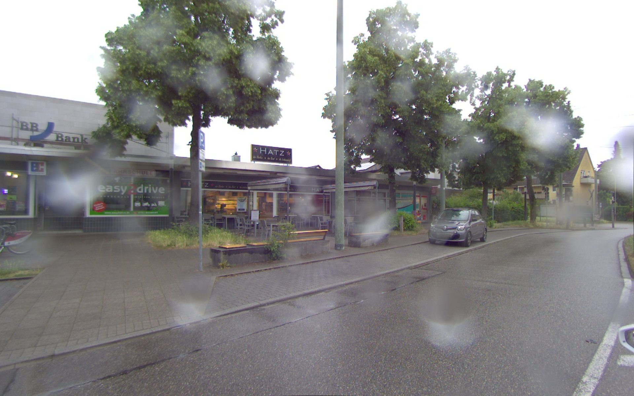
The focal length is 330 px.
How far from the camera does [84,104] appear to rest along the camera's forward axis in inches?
637

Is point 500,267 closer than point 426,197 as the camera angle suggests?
Yes

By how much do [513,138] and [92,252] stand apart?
24.2 meters

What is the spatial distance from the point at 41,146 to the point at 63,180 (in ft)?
10.8

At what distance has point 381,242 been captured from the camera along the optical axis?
13.0 metres

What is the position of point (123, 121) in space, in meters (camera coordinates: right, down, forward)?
(-6.72, -2.61, 11.18)

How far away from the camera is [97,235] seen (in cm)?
1460

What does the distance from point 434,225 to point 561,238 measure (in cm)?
586

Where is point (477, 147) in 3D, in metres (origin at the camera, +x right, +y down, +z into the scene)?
(11.71, -3.80, 24.10)

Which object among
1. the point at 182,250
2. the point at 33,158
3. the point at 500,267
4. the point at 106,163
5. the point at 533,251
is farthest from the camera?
the point at 106,163

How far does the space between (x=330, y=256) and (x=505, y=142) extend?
61.8ft

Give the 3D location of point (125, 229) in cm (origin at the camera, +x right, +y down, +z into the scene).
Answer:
(-1004, 146, 1682)

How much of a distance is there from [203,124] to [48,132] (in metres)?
7.26

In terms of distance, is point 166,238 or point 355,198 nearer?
point 166,238

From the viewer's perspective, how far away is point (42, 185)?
1673cm

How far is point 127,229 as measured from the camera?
1674cm

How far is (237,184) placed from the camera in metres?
20.7

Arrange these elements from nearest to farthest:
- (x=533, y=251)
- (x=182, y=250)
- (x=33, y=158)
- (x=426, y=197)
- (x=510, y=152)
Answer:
(x=182, y=250) → (x=533, y=251) → (x=33, y=158) → (x=510, y=152) → (x=426, y=197)

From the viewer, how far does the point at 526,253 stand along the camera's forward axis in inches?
416

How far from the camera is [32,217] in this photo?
15.4 metres

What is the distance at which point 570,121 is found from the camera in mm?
26279

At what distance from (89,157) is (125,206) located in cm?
291

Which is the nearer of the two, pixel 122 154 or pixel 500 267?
pixel 500 267
